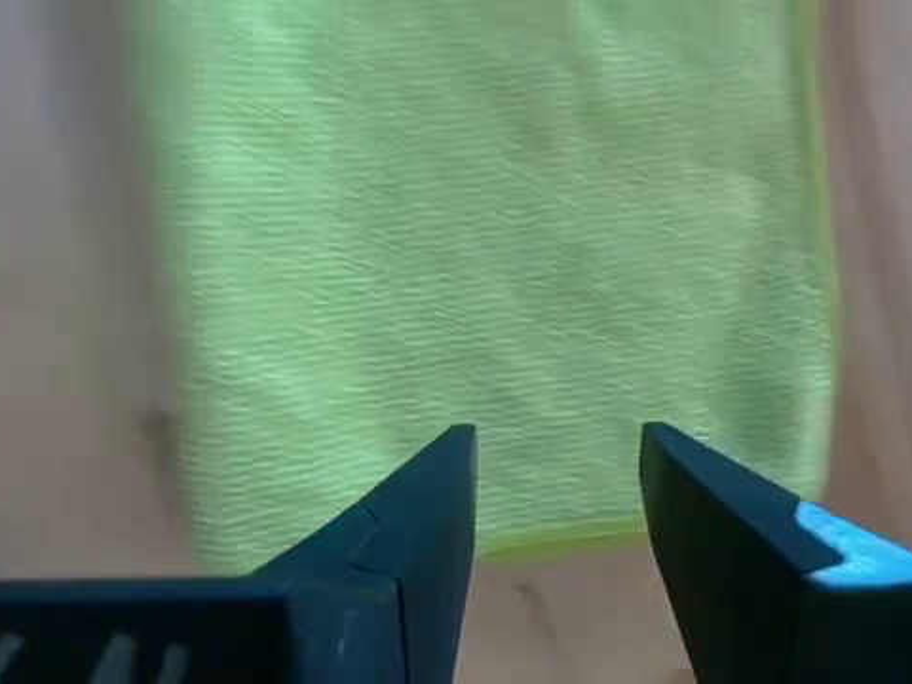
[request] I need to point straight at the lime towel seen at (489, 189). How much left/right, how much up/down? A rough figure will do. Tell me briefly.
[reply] Translate 1 cm to the left and 4 cm up.
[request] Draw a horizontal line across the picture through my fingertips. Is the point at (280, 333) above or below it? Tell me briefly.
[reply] The point at (280, 333) appears above the fingertips in the picture.
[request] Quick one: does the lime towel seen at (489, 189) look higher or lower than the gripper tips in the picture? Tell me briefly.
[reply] The lime towel seen at (489, 189) is higher in the picture.
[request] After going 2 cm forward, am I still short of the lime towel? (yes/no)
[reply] yes
